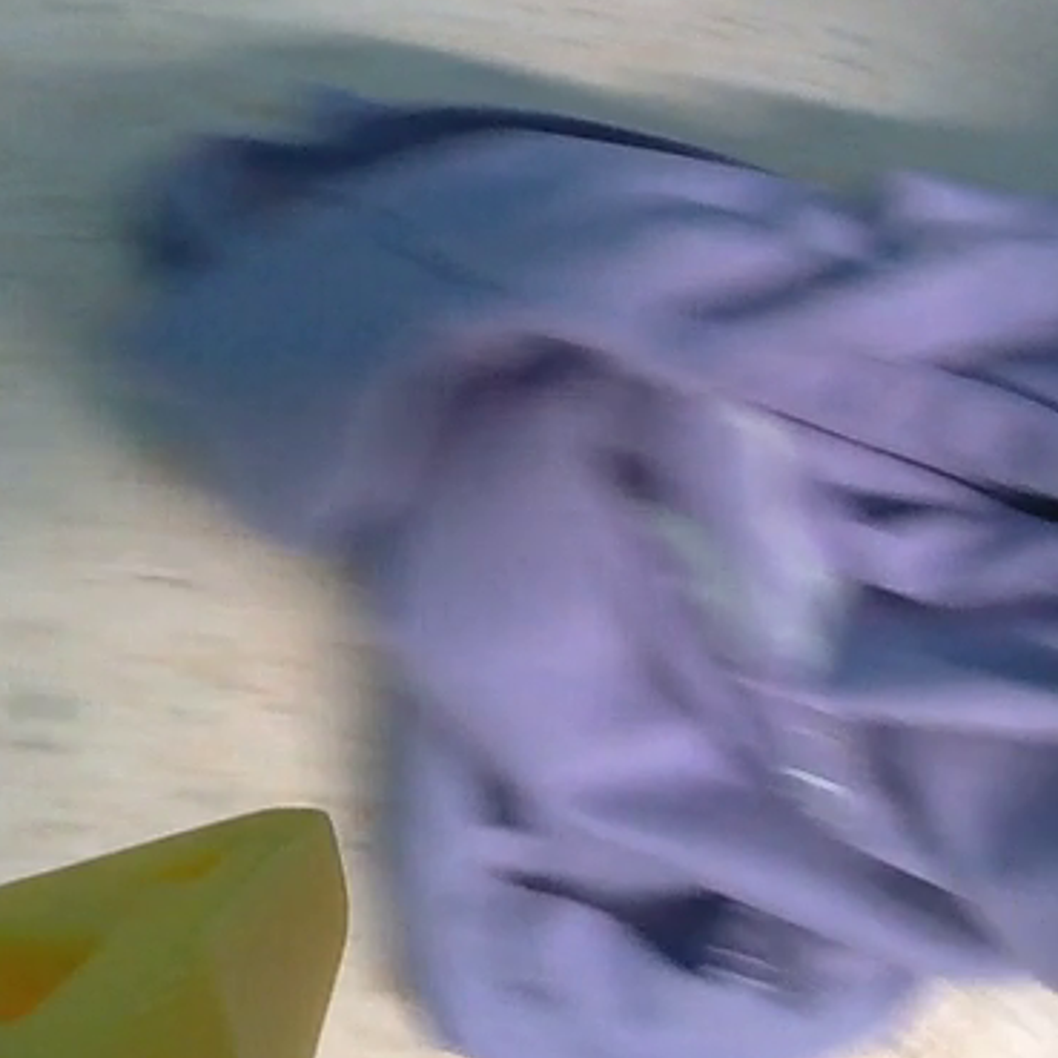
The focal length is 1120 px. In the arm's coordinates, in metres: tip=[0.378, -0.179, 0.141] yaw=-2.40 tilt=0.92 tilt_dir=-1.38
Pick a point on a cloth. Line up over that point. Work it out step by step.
Cloth: at (815, 549)
Going straight down, the gripper lands at: (303, 820)
Error right in the image ~ 0.077 m
Error up in the image ~ 0.050 m
Image right, in the arm's axes = (cos(yaw), sin(yaw)) = (cos(-2.40), sin(-2.40)) = (-0.737, -0.675)
Image up, in the arm's axes = (-sin(yaw), cos(yaw)) = (0.675, -0.737)
Move = error right * image right + error up * image up = 0.077 * (-0.737, -0.675) + 0.050 * (0.675, -0.737) = (-0.023, -0.089) m
Goal = tip + move = (0.378, -0.179) + (-0.023, -0.089) = (0.355, -0.268) m
Distance to move = sqrt((-0.023)**2 + (-0.089)**2) = 0.092 m
Already lined up (within 0.02 m)? 0.092 >= 0.02, so no
